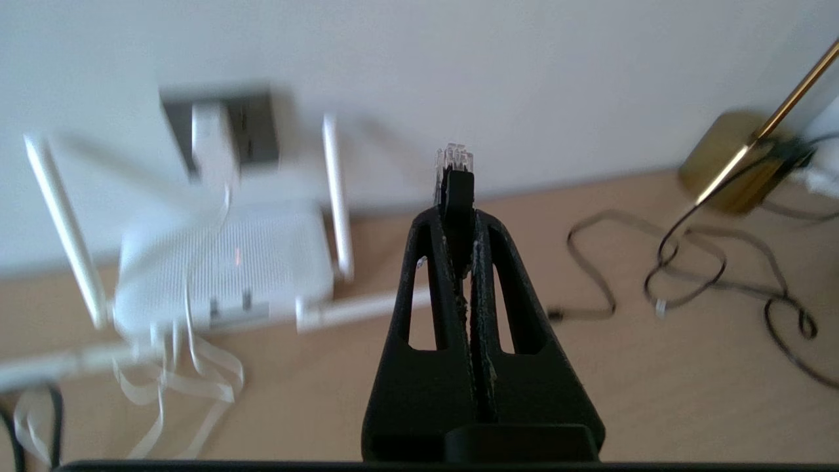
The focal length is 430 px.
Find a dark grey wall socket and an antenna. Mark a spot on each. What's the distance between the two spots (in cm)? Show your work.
Dark grey wall socket: at (246, 103), depth: about 38.8 cm
Antenna: at (39, 153), depth: about 36.0 cm
Offset in the image plane: about 17.0 cm
Depth offset = 38.8 - 36.0 = 2.8 cm
Total distance = sqrt(offset in the image plane^2 + depth offset^2) = sqrt(17.0^2 + 2.8^2) = 17.2 cm
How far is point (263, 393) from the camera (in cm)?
41.4
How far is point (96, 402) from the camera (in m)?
0.40
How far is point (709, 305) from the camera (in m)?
0.53
